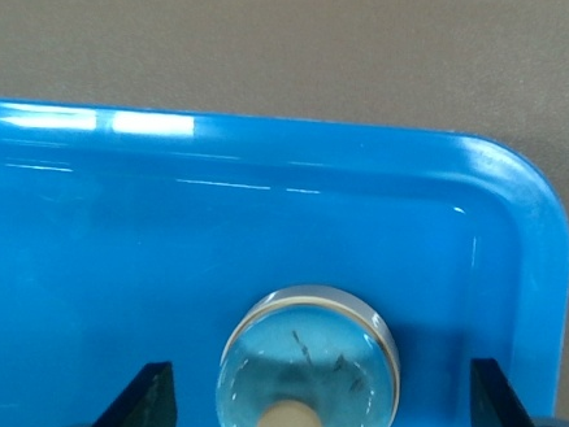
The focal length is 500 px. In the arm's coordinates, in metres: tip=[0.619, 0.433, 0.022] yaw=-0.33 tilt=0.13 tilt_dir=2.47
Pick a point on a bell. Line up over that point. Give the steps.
Bell: at (308, 384)
Spot straight below the gripper: (321, 369)
Gap right in the image ≈ -0.001 m
Gap up in the image ≈ 0.002 m
Image right, in the arm's axes = (cos(yaw), sin(yaw)) = (cos(-0.33), sin(-0.33)) = (0.946, -0.324)
Image up, in the arm's axes = (-sin(yaw), cos(yaw)) = (0.324, 0.946)
Move = gap right · image right + gap up · image up = -0.001 · (0.946, -0.324) + 0.002 · (0.324, 0.946) = (0.000, 0.002) m
Target = tip + move = (0.619, 0.433) + (0.000, 0.002) = (0.619, 0.435) m
Distance to move = √(0.000² + 0.002²) = 0.002 m
Lined up before the move (within 0.02 m)? 0.002 < 0.02, so yes
